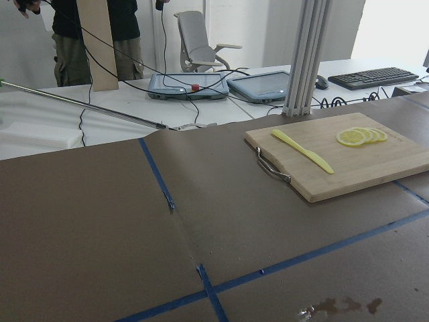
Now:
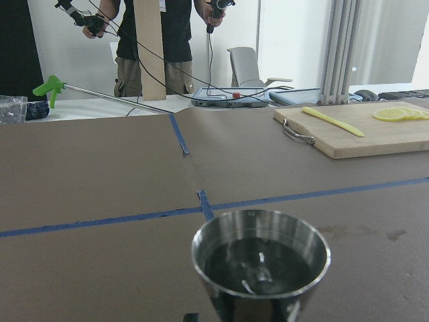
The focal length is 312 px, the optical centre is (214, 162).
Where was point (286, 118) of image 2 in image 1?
[259, 146]
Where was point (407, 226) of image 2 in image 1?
[382, 292]
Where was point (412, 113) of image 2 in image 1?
[370, 135]
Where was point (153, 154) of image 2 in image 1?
[138, 211]
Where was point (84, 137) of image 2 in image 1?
[56, 187]
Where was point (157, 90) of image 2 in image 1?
[109, 80]
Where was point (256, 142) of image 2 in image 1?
[236, 182]
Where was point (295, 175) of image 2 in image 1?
[280, 231]
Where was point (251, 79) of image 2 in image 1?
[200, 46]
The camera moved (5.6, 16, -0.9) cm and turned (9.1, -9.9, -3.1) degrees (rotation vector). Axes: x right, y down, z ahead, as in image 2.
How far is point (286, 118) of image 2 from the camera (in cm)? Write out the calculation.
In image 1: (259, 146)
Lens distortion: small
Without the rotation = (259, 146) rotated by (-9.1, 9.9, 3.1) degrees = (316, 200)
Parallax in y = 200 - 118 = 82 px
Pixels from centre = 200 - 162 = 38 px
Depth = (focal length · move down - pixels from centre · move ahead) / parallax = (312 · 16 - 38 · (-0.9)) / 82 = (4992 - (-34.2)) / 82 = 5026.2 / 82 = 61.3 cm
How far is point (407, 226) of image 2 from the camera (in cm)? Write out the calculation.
In image 1: (382, 292)
Lens distortion: small
Without the rotation = (382, 292) rotated by (-9.1, 9.9, 3.1) degrees = (470, 390)
Parallax in y = 390 - 226 = 164 px
Pixels from centre = 390 - 162 = 228 px
Depth = (focal length · move down - pixels from centre · move ahead) / parallax = (312 · 16 - 228 · (-0.9)) / 164 = (4992 - (-205.2)) / 164 = 5197.2 / 164 = 31.7 cm
